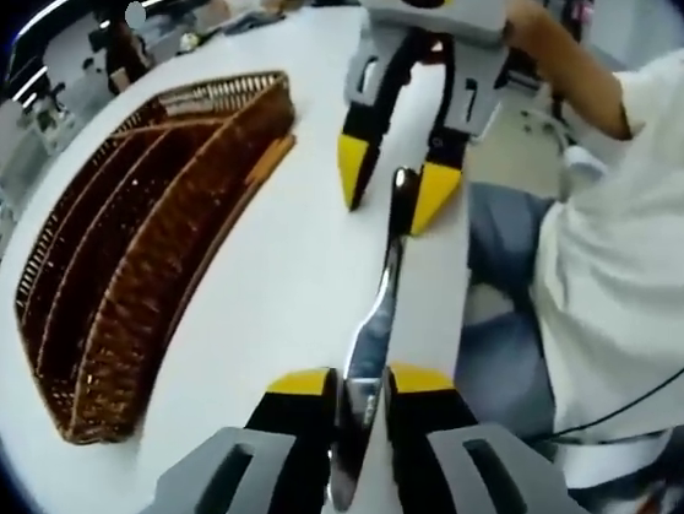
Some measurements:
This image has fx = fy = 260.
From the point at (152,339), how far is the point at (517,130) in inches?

Approx. 80.0 inches.

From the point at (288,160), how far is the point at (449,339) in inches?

Approx. 7.2 inches.

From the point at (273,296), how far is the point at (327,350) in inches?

Approx. 1.8 inches.

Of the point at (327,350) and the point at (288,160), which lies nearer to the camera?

The point at (327,350).

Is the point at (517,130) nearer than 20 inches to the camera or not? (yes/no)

No.

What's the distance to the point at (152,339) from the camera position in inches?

Approx. 5.0 inches.

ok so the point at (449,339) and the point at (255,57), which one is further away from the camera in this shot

The point at (255,57).

